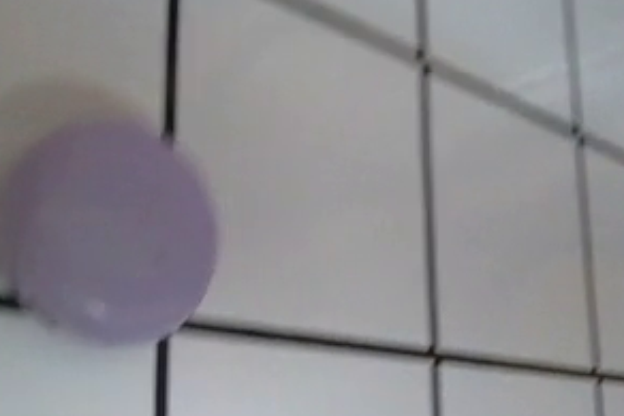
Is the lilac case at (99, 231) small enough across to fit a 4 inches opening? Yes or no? Yes.
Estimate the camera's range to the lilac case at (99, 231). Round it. Around 0.17 meters.
